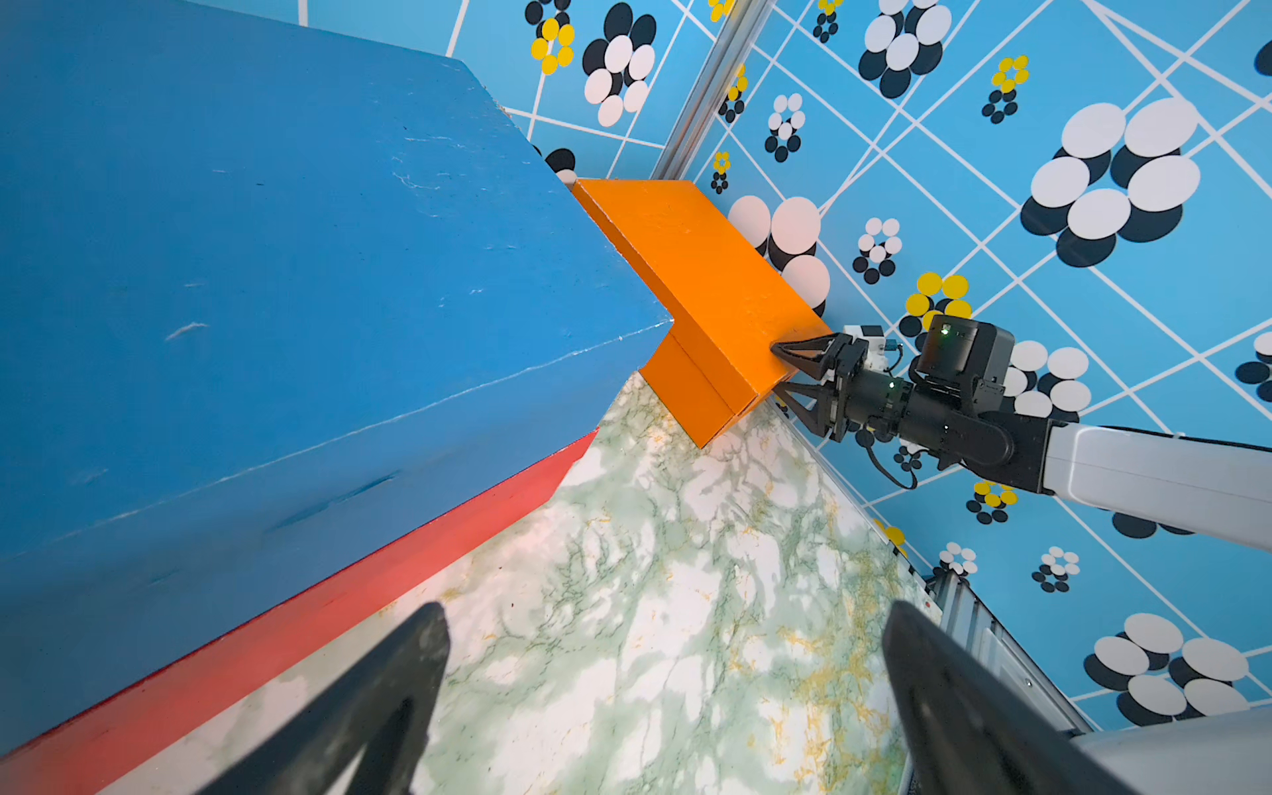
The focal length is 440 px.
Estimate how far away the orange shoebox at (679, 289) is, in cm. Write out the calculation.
Real size ≈ 33.5 cm
Endpoints: (585, 180), (768, 392)
Size in the image = √((768 - 585)² + (392 - 180)²) = 280 px
Depth = focal length × real size / size in the image = 440 × 33.5 / 280 = 52.6 cm
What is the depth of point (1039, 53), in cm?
46.8
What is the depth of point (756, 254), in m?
0.693
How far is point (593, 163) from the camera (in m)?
0.674
